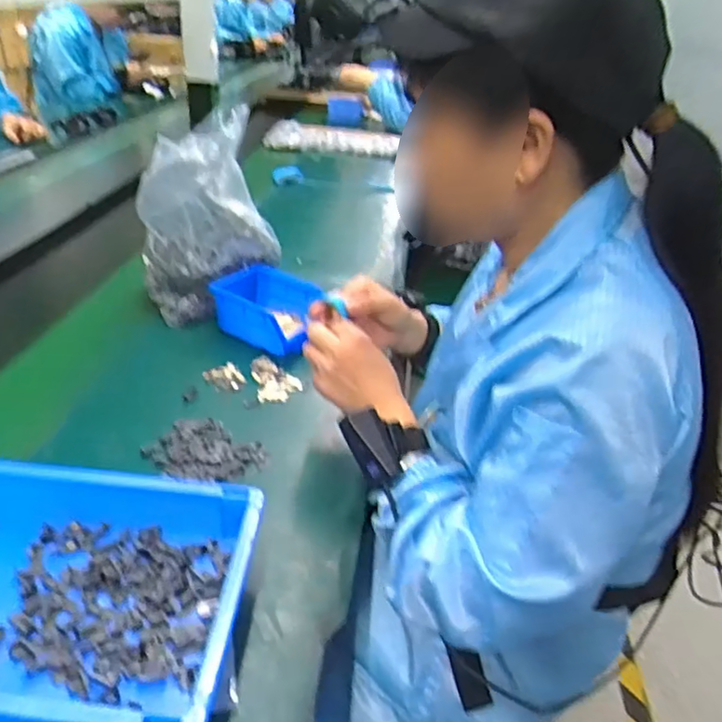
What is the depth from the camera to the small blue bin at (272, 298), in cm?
89.6
